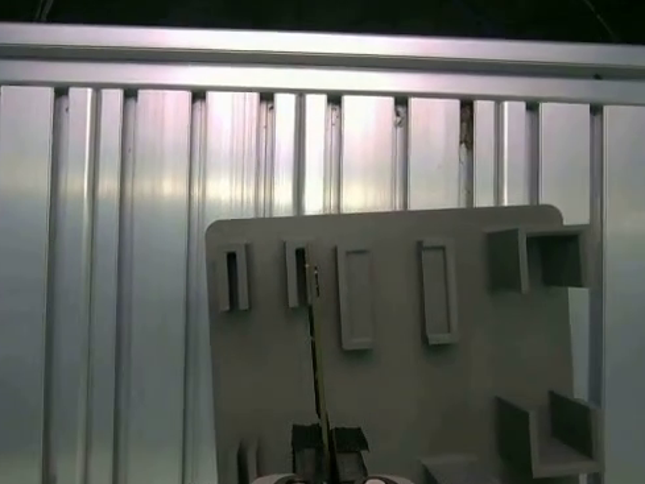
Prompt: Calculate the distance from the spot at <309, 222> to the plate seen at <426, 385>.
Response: Around 11.4 centimetres, point to point.

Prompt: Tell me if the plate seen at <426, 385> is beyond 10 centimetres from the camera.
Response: Yes.

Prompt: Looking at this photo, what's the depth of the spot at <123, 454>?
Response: About 28.9 centimetres.

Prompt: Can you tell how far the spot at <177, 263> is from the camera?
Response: It's roughly 29.7 centimetres from the lens.

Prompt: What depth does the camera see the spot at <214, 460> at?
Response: Around 29.4 centimetres.

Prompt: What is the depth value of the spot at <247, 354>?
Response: 29.0 centimetres.

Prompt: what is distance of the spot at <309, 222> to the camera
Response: Maybe 29.6 centimetres.

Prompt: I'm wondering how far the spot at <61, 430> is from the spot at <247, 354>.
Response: 11.5 centimetres

